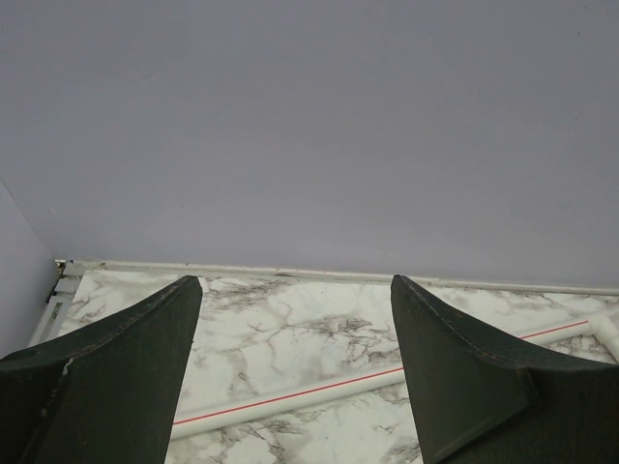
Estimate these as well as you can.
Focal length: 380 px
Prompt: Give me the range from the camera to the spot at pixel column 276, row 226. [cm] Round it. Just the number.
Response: 53

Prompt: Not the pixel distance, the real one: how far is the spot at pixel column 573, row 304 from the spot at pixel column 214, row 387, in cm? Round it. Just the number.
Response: 60

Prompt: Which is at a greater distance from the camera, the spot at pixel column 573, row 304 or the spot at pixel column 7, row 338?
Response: spot at pixel column 573, row 304

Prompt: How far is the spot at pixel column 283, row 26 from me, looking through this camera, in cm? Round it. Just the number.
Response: 33

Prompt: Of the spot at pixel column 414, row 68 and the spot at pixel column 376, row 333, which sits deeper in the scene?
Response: spot at pixel column 376, row 333

